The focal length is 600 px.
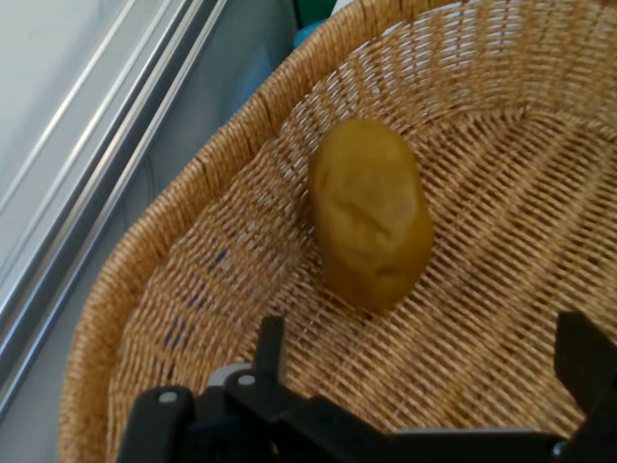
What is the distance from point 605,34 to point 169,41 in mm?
324

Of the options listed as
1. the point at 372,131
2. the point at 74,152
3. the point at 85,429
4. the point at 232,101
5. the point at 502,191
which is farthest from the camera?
the point at 232,101

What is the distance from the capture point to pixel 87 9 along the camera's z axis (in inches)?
19.65

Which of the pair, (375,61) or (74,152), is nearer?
(375,61)

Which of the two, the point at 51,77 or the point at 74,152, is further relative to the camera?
the point at 51,77

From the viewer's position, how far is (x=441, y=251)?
1.014 feet

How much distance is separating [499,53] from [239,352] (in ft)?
0.697

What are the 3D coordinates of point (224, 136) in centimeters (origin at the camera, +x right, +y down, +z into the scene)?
(-3.8, -4.3, 27.5)

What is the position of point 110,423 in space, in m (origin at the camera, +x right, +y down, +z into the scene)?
(-0.079, 0.077, 0.245)

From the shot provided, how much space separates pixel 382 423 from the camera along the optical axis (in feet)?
0.901

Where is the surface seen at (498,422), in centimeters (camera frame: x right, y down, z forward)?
(8.2, 8.3, 26.6)

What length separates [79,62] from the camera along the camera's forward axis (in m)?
0.499

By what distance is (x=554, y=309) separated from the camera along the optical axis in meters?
0.285

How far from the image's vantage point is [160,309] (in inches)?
10.92

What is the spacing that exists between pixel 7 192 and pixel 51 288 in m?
0.075

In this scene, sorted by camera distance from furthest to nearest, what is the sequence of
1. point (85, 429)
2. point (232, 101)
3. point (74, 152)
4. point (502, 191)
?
point (232, 101), point (74, 152), point (502, 191), point (85, 429)

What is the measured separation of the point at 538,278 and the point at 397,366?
0.080 meters

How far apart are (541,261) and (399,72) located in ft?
0.410

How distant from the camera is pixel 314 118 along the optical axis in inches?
12.33

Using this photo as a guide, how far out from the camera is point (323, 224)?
0.271 meters

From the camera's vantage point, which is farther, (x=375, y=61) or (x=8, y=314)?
(x=8, y=314)

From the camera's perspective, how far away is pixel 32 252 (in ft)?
1.289

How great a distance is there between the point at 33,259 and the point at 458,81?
11.17 inches
